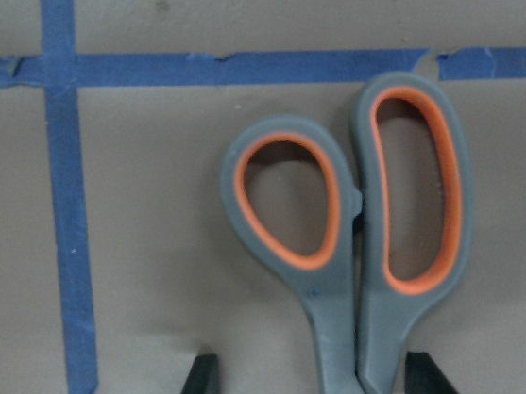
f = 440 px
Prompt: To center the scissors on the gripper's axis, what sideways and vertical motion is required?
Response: Right 1.5 cm, then up 1.5 cm

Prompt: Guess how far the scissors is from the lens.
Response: 14.7 cm

